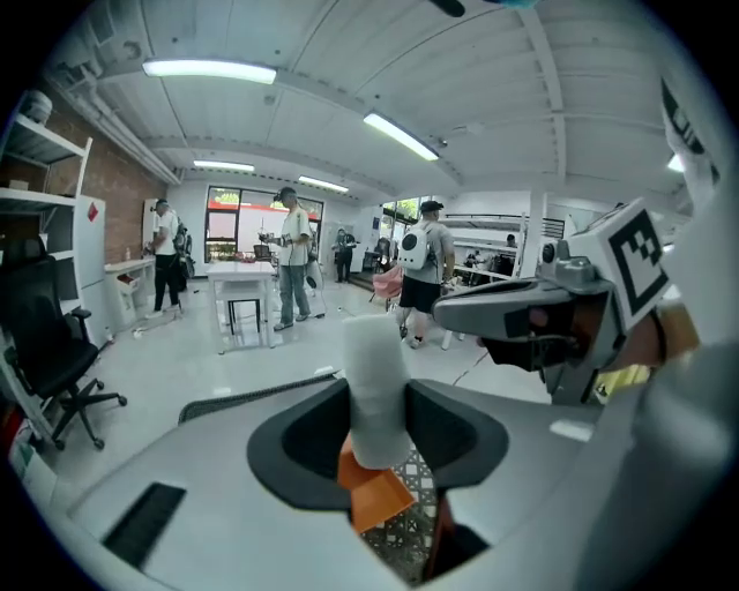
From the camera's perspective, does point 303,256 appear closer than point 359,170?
Yes

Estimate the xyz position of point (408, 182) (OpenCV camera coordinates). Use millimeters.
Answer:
(843, -2674, 3709)

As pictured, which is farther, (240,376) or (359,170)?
(359,170)

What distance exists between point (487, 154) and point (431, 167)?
1.119 meters

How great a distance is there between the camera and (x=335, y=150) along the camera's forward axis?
8.602ft

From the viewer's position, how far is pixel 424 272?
5.724 feet

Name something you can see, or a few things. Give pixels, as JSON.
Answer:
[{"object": "white bottle", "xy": [377, 387]}]

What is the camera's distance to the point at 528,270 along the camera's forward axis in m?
2.292

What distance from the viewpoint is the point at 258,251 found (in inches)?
156.91

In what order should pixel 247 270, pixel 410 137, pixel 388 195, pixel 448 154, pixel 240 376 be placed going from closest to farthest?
pixel 240 376, pixel 247 270, pixel 410 137, pixel 448 154, pixel 388 195

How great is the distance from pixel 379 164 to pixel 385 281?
240.1 cm

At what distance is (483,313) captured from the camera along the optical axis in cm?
11.3

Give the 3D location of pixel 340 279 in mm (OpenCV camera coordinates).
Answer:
(-980, -424, 5093)

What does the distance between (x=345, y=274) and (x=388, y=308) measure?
2304 mm

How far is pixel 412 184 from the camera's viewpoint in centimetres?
373.4

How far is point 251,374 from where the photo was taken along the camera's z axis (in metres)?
1.193

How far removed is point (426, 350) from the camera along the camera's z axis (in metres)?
1.991

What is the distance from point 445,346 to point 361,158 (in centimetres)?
357.8
